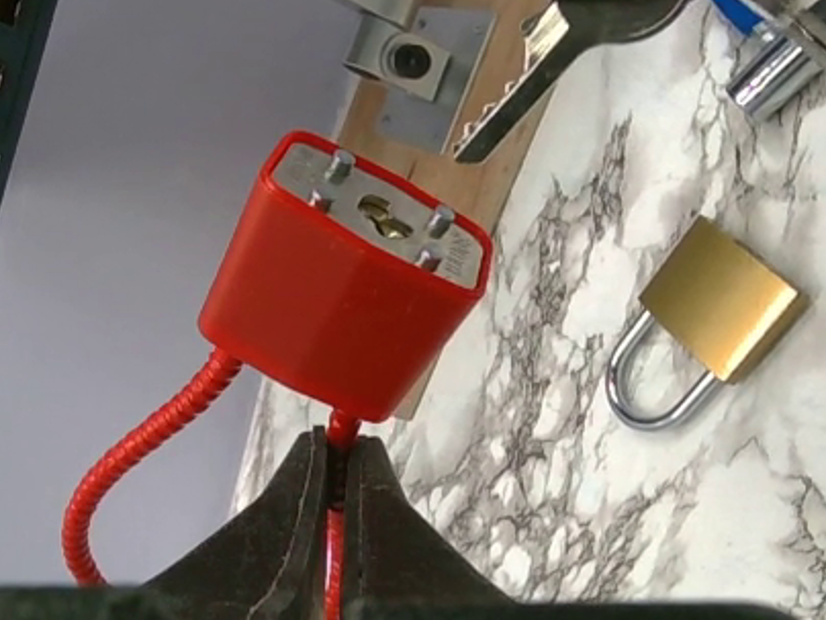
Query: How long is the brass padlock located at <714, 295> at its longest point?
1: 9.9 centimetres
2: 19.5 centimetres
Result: 1
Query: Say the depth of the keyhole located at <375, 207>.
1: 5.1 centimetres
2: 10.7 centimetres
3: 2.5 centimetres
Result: 2
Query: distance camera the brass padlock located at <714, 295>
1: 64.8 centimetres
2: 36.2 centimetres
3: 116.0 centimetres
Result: 2
